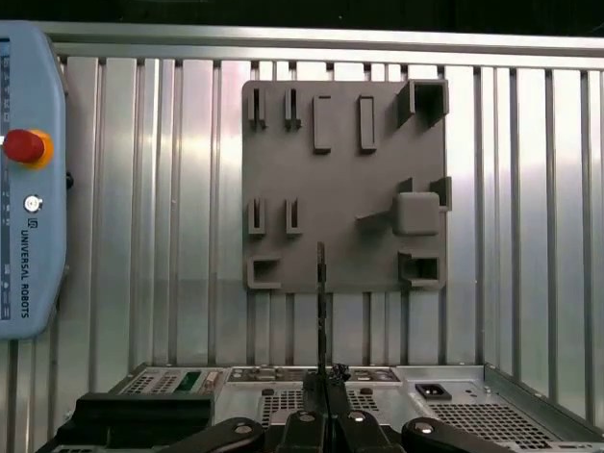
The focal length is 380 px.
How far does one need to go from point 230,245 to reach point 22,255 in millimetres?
187

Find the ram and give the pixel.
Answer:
[321, 285]

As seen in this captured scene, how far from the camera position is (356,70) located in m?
0.403

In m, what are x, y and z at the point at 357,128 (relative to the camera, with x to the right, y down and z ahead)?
(0.057, -0.101, 0.394)

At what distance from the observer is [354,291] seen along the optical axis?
1.275 feet

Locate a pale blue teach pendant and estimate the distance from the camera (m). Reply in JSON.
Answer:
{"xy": [21, 187], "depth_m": 0.342}

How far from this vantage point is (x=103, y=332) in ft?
1.243

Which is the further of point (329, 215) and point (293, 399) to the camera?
point (329, 215)

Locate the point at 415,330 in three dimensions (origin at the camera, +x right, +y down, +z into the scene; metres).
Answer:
(0.118, 0.108, 0.394)

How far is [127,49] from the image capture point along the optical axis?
0.393 m

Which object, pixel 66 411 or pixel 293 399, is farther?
pixel 66 411

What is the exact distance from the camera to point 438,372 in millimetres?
383

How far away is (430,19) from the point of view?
4.153 feet

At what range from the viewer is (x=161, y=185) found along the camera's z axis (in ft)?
1.276

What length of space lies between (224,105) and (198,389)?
0.273 meters

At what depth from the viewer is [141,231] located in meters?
0.385

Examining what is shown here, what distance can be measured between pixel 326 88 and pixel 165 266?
0.246 metres

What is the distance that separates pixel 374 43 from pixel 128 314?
381 mm

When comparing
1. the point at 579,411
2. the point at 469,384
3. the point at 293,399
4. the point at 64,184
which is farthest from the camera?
the point at 579,411

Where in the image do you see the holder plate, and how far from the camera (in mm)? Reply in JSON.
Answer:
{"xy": [339, 179], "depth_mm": 391}
